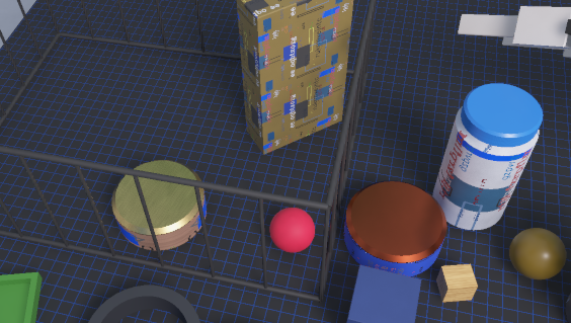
> depth of the jar at pixel (486,154)
The camera is 50 cm from the jar at pixel (486,154).
> how far the surface at (158,111) from the jar at pixel (486,154)
The distance is about 35 cm.
> does the block at pixel (383,312) exceed 110 cm in distance from the camera
Return a boolean.
False
> I'd like to know which is nearer the camera: the ball at pixel (292,230) or the surface at (400,8).
The ball at pixel (292,230) is closest.
> how far away is the surface at (553,266) from the block at pixel (383,312)
Around 15 cm, point to point.
